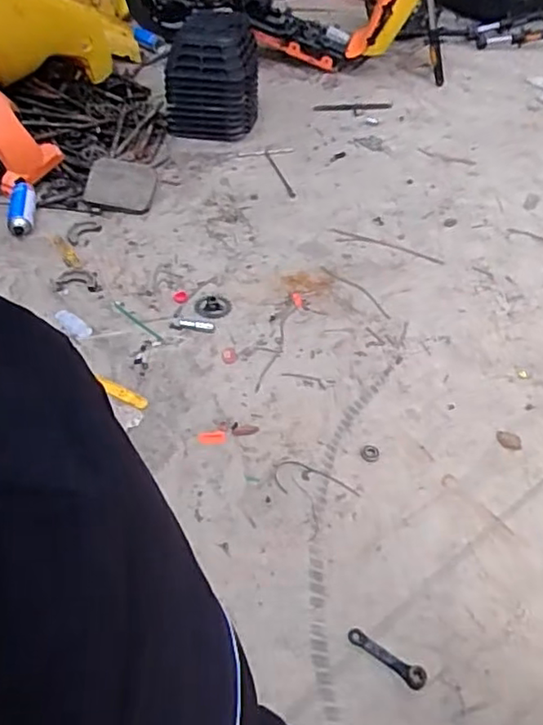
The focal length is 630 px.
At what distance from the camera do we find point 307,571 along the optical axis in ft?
3.418

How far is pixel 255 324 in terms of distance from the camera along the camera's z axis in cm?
142.2

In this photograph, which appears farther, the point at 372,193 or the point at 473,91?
the point at 473,91

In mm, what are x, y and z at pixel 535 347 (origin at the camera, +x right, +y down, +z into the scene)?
(601, -34, 1444)

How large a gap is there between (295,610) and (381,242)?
1.014 metres

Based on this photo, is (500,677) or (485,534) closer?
(500,677)

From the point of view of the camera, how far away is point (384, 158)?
6.506 feet

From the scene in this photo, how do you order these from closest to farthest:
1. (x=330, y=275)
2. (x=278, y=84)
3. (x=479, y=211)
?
(x=330, y=275) < (x=479, y=211) < (x=278, y=84)

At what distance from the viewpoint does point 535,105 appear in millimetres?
2285

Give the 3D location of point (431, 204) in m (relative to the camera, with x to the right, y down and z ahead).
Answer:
(0.460, -0.454, 1.803)

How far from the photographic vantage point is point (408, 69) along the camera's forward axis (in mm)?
2439

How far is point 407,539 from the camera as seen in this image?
1097 millimetres

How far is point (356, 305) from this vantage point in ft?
4.908

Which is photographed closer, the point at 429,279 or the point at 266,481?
the point at 266,481

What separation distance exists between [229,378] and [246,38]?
1.087 meters

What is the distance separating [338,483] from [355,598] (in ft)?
0.701

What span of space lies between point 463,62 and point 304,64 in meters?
0.663

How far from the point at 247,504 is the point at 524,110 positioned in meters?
1.879

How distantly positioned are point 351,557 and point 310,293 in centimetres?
66.5

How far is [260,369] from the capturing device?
4.389 ft

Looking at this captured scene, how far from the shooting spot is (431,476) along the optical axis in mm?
1183

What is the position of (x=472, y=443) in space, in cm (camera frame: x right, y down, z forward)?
(39.3, 15.8, 123.9)

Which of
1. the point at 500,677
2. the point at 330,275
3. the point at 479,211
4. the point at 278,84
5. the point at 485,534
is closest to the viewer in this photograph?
the point at 500,677
